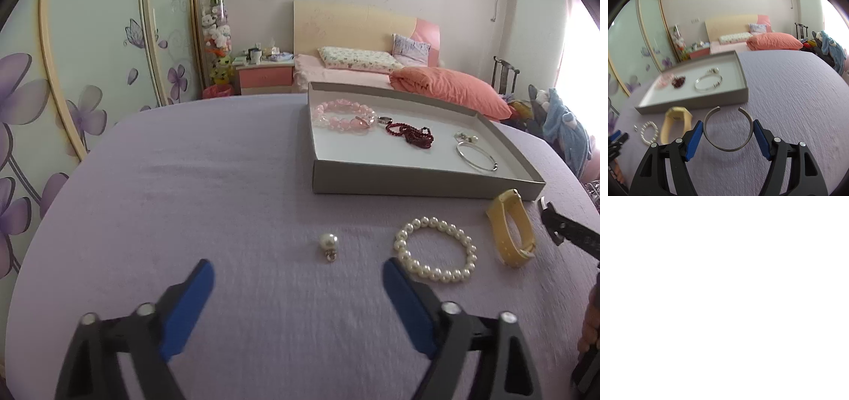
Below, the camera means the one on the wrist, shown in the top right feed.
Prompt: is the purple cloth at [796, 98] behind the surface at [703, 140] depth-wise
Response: yes

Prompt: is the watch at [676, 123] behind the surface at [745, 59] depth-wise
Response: no

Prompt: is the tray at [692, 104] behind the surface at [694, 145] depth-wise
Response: yes

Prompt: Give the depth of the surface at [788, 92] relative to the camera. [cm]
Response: 16.7 cm from the camera.

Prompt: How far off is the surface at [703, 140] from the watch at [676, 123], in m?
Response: That's roughly 0.074 m.

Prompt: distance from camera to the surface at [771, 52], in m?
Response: It's about 0.325 m away.

